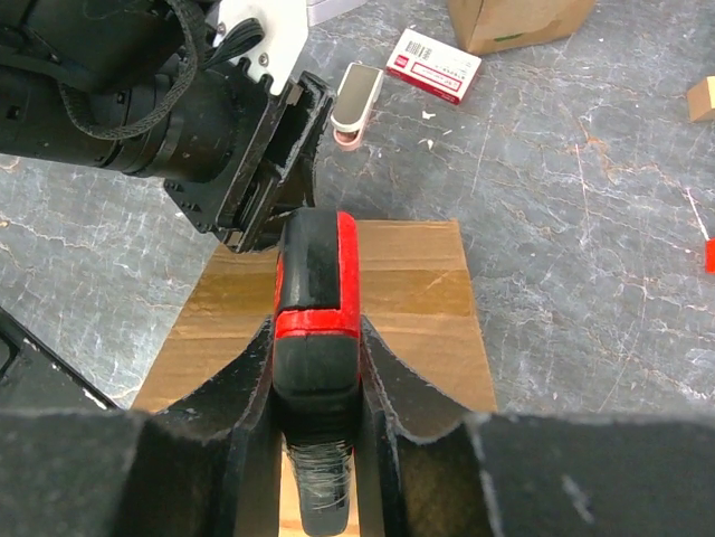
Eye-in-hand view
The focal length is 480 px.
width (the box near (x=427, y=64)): 0.04 metres
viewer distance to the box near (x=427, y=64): 0.39 metres
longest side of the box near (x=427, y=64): 0.07 metres
